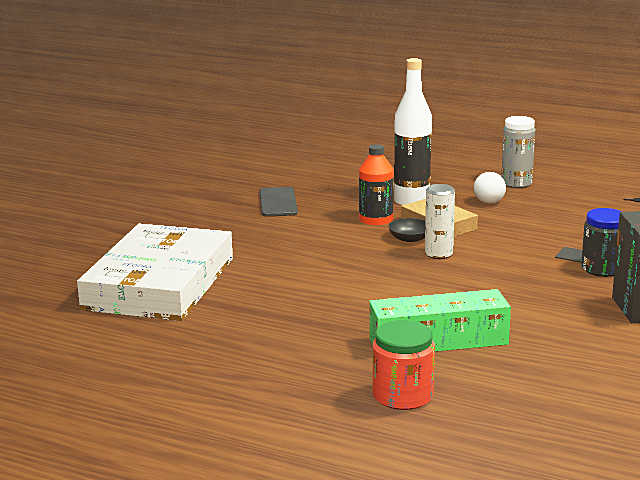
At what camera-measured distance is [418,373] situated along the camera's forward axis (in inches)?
66.35

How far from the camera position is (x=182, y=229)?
2.216m

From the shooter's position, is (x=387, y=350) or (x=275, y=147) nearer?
(x=387, y=350)

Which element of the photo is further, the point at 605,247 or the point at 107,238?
the point at 107,238

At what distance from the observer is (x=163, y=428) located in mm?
1673

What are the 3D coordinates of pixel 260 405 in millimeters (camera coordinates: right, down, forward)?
(-87, 242, 1728)

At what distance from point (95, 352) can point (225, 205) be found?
2.201ft

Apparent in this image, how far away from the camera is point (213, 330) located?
195.4 cm

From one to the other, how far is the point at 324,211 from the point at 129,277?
559 millimetres

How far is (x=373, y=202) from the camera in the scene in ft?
7.731

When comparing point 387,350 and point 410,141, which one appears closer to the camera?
point 387,350

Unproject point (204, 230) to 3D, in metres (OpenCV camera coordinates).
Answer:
(-0.216, -0.018, 2.210)

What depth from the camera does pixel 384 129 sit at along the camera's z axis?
116.82 inches

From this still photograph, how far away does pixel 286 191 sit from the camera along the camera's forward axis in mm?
2538

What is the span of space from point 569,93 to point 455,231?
110.1 centimetres

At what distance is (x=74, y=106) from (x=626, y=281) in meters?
1.758

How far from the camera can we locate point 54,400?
5.742 feet
